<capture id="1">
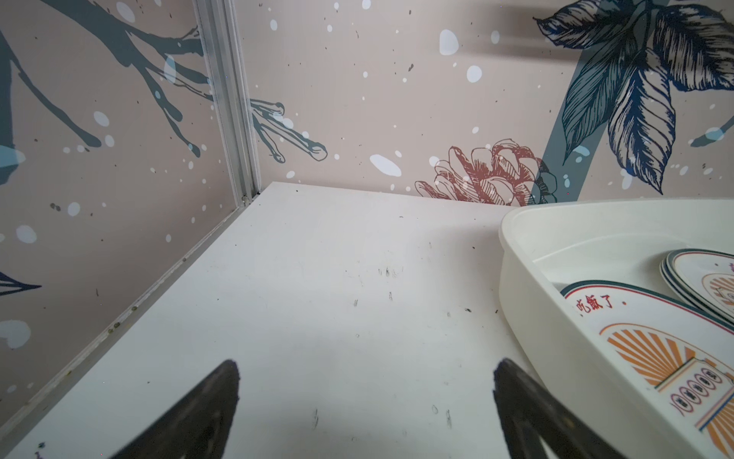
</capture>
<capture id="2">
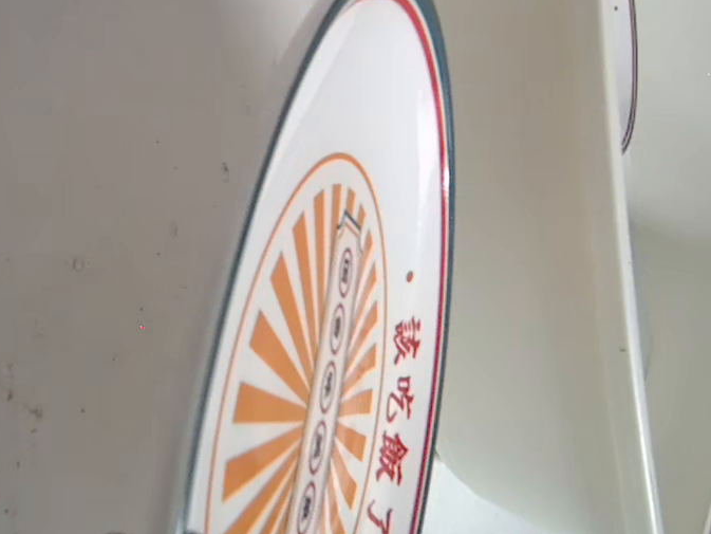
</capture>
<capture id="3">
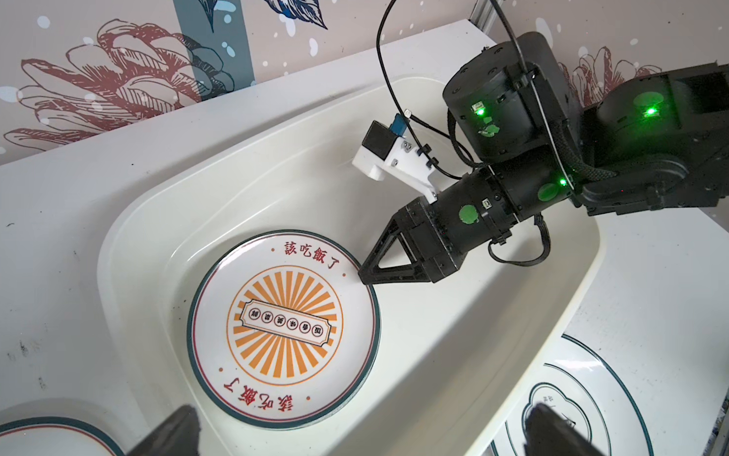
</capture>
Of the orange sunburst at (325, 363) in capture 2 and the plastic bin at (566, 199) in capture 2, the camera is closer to the orange sunburst.
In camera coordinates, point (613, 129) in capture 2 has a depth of 9.4 inches.
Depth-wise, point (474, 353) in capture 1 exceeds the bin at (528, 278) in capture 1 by 1.5 inches.
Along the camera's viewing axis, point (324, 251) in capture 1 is 13.6 inches out.
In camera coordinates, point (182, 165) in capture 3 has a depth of 16.6 inches.
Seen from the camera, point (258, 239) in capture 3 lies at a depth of 14.2 inches.
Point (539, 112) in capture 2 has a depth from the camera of 9.8 inches.
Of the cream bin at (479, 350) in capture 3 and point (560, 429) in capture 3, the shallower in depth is point (560, 429) in capture 3.
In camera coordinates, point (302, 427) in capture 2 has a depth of 6.4 inches.
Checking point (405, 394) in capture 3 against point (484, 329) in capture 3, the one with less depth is point (405, 394) in capture 3.
